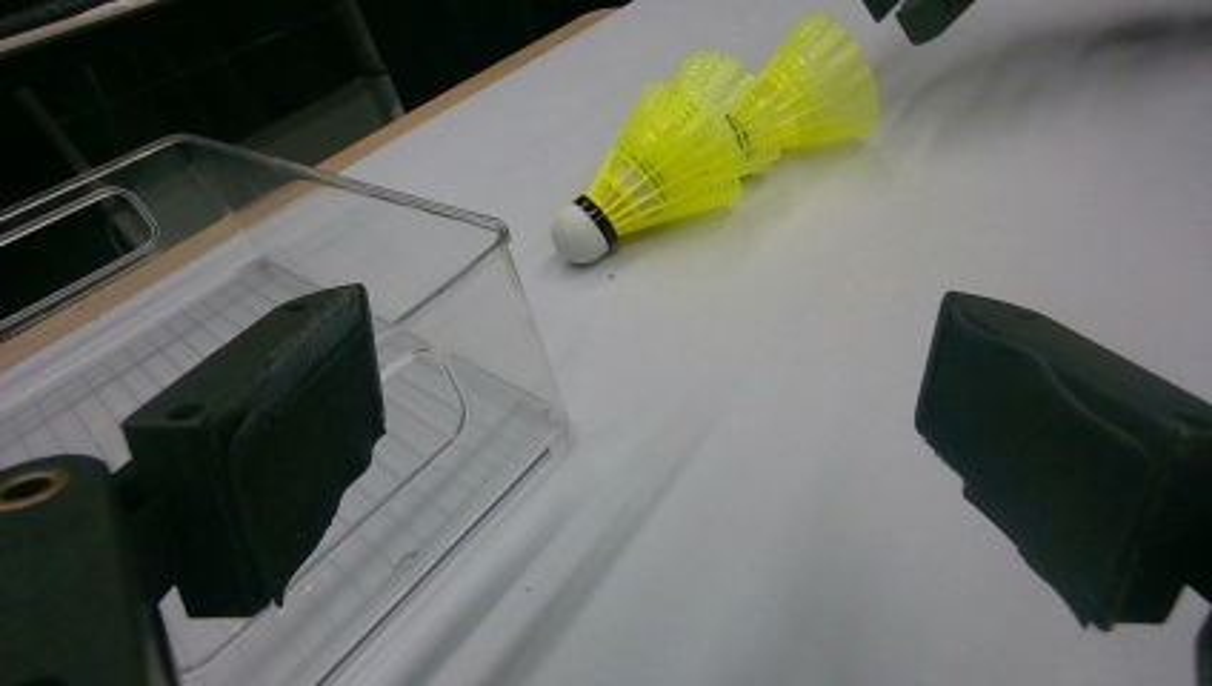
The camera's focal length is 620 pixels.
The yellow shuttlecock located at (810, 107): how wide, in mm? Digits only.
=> 59
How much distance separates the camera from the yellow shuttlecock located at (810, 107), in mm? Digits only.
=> 294
